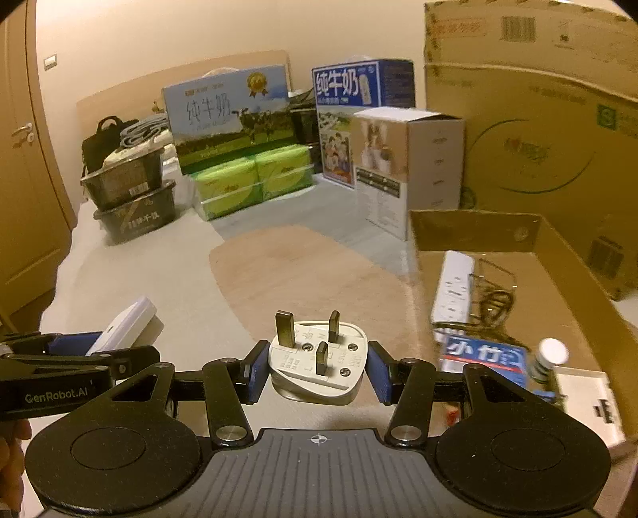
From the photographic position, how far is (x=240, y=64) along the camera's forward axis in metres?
1.405

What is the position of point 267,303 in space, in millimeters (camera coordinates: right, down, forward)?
(-60, 33, 351)

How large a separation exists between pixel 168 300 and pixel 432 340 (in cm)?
33.4

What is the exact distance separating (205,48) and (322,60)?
0.690m

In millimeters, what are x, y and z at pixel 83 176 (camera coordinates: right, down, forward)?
(-1239, -527, 1147)

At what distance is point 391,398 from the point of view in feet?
0.311

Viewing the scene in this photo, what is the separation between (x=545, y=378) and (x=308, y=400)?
226mm

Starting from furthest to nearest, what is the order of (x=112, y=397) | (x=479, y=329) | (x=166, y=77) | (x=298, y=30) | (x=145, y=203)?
(x=298, y=30)
(x=166, y=77)
(x=145, y=203)
(x=479, y=329)
(x=112, y=397)

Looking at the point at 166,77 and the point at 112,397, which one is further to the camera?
the point at 166,77

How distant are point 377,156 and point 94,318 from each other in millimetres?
487

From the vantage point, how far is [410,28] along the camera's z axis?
2.853 feet

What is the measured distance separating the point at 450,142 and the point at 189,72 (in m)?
1.574

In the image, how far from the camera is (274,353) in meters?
0.128

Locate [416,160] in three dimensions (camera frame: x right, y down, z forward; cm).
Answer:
(13.4, -15.6, 36.8)

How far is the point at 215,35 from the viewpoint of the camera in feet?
4.070

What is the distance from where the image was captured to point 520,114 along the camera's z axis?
11.59 inches

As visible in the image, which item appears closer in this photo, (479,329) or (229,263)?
(479,329)

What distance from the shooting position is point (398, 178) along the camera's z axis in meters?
0.389

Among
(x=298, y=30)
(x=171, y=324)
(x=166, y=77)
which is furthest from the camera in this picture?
(x=298, y=30)

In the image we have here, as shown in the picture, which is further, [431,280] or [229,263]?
[229,263]

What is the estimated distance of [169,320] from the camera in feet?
1.116

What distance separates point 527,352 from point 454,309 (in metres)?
0.093

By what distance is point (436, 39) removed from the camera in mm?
343
